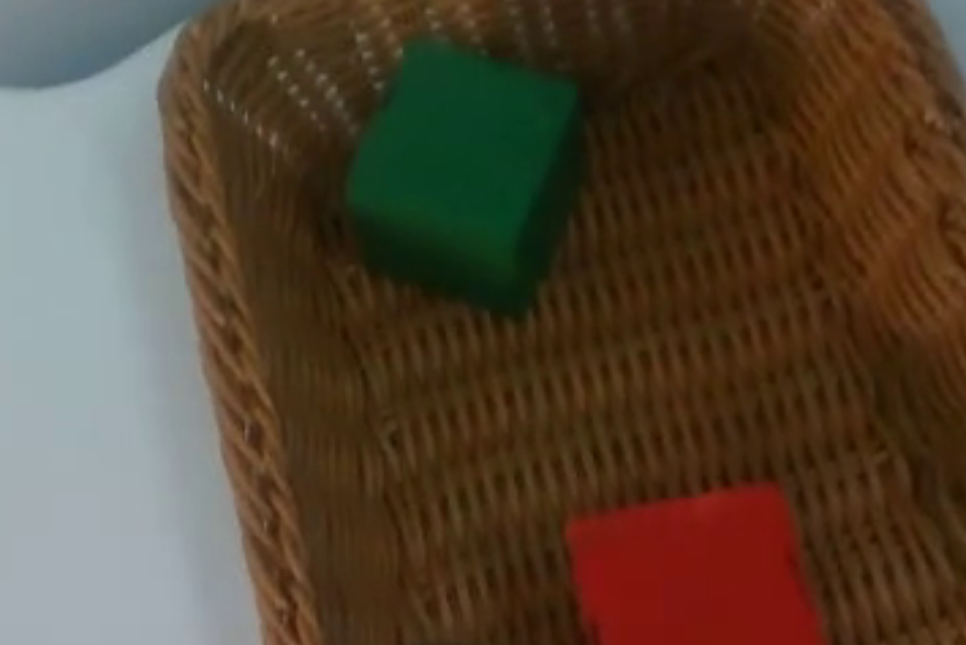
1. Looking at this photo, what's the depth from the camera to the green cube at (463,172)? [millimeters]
The green cube at (463,172) sits about 425 mm away.
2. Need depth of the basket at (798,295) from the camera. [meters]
The camera is 0.452 m from the basket at (798,295).
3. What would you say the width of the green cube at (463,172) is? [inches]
About 2.4 in, judging by the image.
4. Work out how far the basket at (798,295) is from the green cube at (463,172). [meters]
About 0.101 m.
